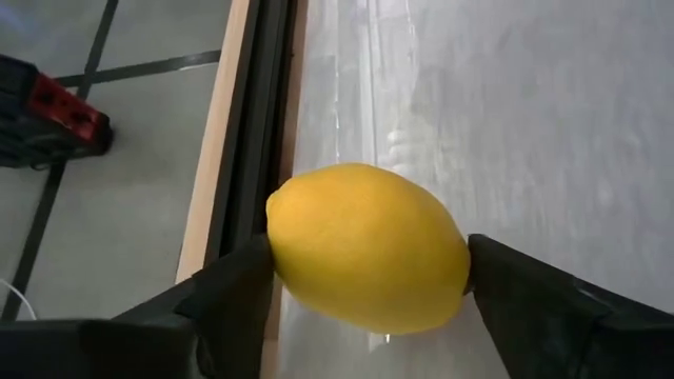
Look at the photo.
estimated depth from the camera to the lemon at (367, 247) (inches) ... 3.6
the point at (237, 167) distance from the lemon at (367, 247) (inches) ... 3.3
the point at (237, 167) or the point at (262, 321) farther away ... point at (237, 167)
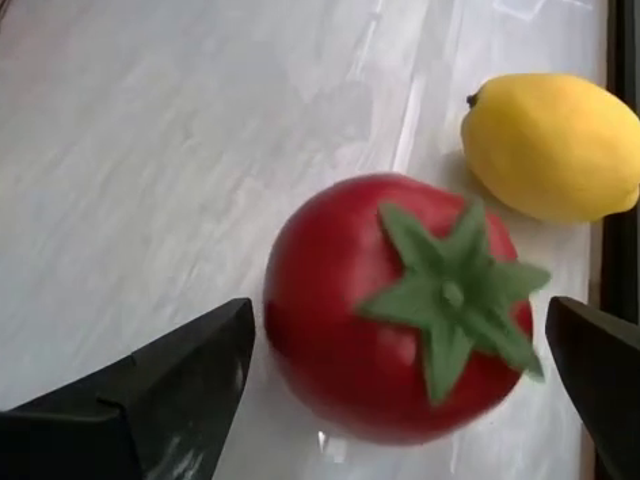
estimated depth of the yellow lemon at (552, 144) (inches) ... 5.6
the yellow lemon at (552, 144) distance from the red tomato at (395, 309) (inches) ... 3.7
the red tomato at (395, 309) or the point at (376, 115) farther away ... point at (376, 115)
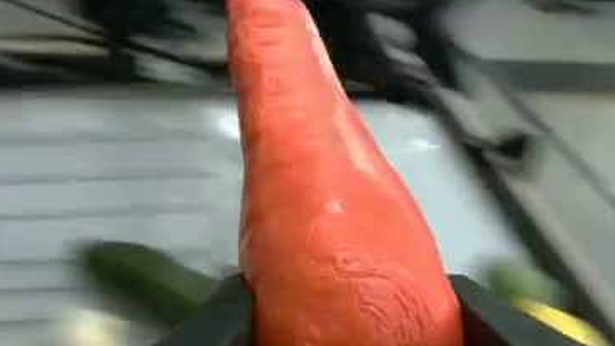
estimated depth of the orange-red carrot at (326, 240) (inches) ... 3.8
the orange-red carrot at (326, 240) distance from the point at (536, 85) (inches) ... 126.5
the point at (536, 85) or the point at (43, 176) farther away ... point at (536, 85)
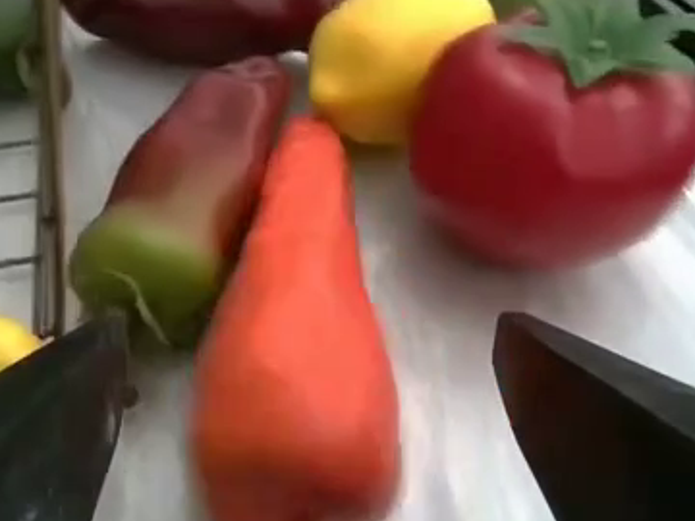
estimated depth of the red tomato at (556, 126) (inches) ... 6.0
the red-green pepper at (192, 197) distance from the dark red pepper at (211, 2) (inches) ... 4.3
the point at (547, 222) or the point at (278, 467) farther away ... point at (547, 222)
